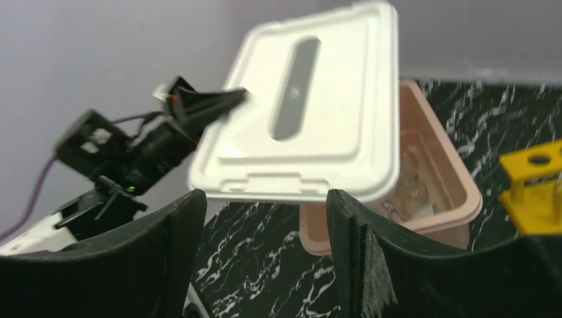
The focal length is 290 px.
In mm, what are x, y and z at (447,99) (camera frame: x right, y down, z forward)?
(357, -134, 615)

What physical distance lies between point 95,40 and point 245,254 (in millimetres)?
518

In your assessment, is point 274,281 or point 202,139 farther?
point 274,281

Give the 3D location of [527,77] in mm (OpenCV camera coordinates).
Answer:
(474, -162, 546)

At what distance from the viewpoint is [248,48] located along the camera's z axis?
0.400 meters

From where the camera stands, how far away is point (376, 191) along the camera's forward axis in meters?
0.220

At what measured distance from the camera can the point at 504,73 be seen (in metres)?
0.577

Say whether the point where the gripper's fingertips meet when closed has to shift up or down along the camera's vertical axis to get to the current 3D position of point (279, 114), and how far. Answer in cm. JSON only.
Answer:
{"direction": "up", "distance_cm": 6.7}

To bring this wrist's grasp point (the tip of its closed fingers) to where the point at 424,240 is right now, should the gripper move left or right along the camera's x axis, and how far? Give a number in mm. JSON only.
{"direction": "right", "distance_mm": 49}

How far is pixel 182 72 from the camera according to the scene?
2.144ft

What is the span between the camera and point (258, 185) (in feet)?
0.875

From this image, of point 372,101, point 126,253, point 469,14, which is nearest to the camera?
point 126,253

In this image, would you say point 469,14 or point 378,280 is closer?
point 378,280

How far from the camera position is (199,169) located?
0.996 feet

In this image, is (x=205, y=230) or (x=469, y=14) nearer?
(x=469, y=14)

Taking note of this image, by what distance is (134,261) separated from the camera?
6.9cm

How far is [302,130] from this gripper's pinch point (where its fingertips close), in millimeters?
140

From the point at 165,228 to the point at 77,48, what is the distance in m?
0.612

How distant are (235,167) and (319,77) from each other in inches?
5.22

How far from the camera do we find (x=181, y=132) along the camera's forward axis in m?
0.333

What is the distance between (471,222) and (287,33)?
0.382 metres

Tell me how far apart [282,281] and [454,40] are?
60.9 centimetres

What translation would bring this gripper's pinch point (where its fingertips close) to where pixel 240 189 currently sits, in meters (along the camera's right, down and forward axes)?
(-0.030, 0.008, 0.122)

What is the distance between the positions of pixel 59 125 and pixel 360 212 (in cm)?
64.6

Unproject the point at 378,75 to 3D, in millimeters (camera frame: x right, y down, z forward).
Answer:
(93, -82, 273)

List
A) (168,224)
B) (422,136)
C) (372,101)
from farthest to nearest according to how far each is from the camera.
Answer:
(422,136) > (372,101) > (168,224)

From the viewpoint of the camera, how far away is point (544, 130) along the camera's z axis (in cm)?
46.1
